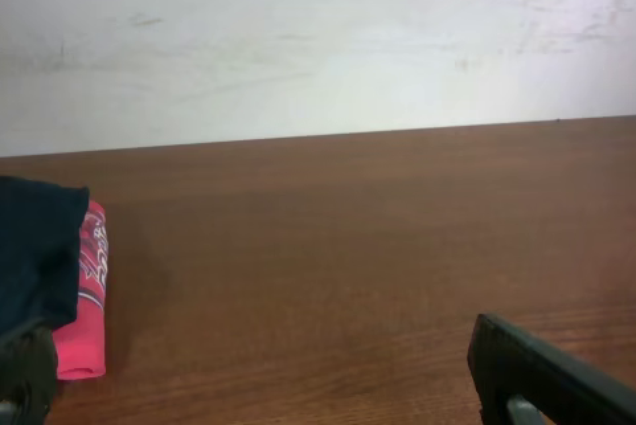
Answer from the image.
- Should the jaws be shifted right to match up with the cloth at <77, 338>?
- Nope
- How much approach distance remains between the fingertips and the cloth at <77, 338> in inches?
- 5.0 inches
